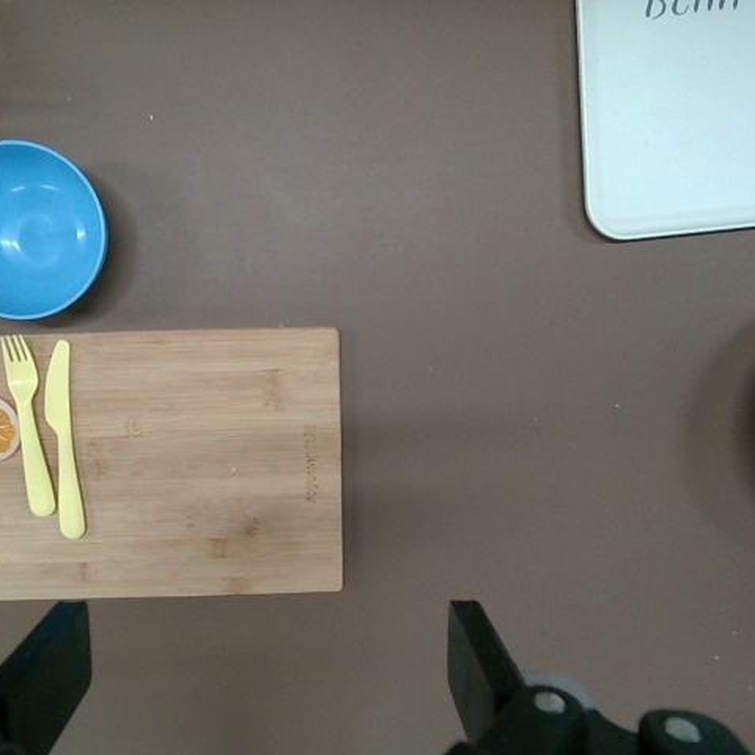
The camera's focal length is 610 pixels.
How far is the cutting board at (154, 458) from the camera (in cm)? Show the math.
True size ~ 23.6 cm
Edges: (152, 333), (158, 595)
Size in the image = sqrt((158 - 152)**2 + (595 - 333)**2) = 262 px
Distance = focal length * true size / size in the image = 610 * 23.6 / 262 = 54.9 cm
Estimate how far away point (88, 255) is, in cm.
50.2
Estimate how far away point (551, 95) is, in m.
0.51
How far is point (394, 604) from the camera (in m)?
0.57
